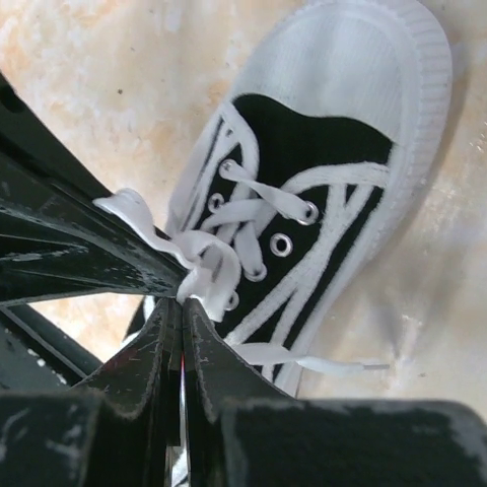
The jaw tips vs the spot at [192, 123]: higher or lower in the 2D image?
Lower.
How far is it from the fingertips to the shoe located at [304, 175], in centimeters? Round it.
Roughly 7 cm.
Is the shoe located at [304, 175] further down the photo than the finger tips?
No.
